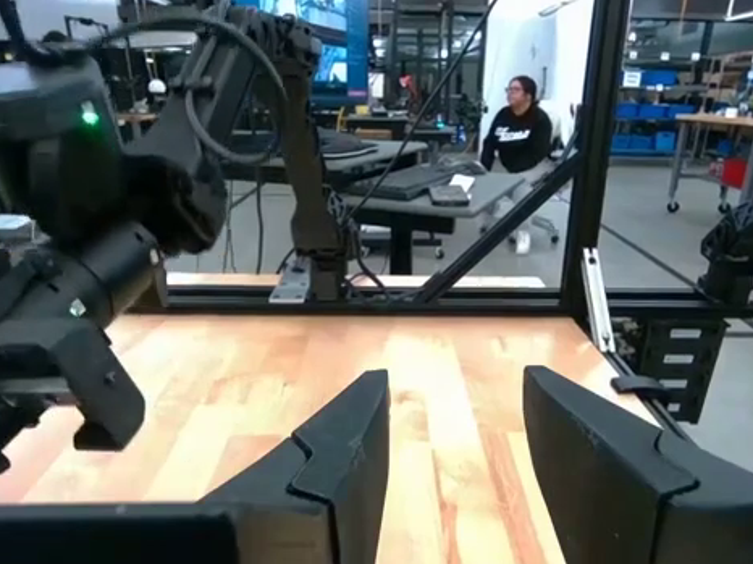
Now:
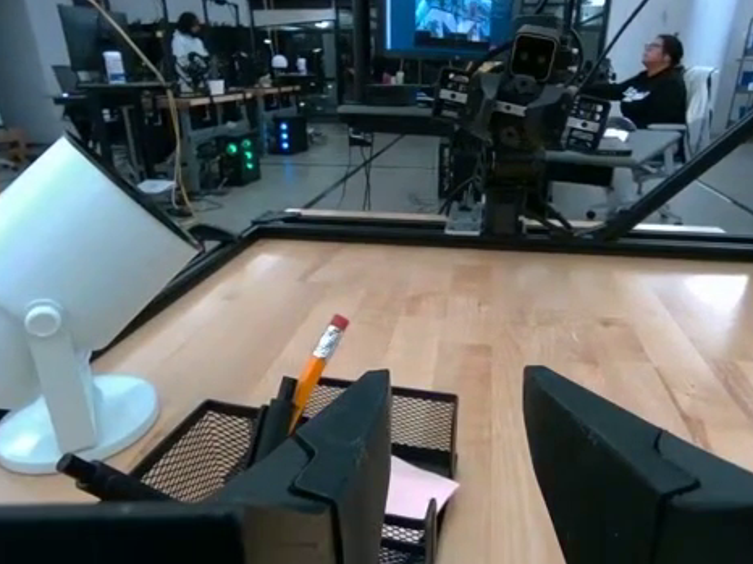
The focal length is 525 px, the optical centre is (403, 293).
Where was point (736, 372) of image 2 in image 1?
[503, 445]
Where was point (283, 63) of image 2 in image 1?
[161, 88]
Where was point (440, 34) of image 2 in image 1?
hidden
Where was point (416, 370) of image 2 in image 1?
[194, 473]
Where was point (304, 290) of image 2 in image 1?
hidden
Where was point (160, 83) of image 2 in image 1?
hidden
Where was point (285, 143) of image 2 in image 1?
hidden
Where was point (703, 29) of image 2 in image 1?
[566, 65]
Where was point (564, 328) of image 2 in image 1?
hidden
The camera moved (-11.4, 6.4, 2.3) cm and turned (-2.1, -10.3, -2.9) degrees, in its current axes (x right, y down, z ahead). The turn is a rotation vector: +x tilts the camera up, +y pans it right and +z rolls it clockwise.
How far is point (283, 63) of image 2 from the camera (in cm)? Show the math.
In image 1: (161, 88)
Lens distortion: small
Without the rotation = (161, 88) rotated by (2.1, 10.3, 2.9) degrees = (275, 70)
Shift in x = 275 - 283 = -8 px, too small to triangulate
Depth by eye: about 496.4 cm
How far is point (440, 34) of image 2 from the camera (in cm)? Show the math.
In image 1: hidden, so can't triangulate
Depth by eye: about 137.0 cm
